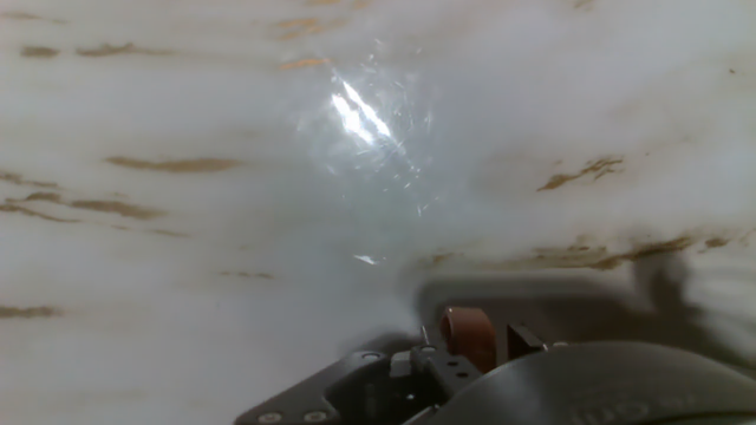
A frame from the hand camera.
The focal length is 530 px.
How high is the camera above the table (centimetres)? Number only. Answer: 28.2
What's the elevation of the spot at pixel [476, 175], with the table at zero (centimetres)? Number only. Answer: 0.0
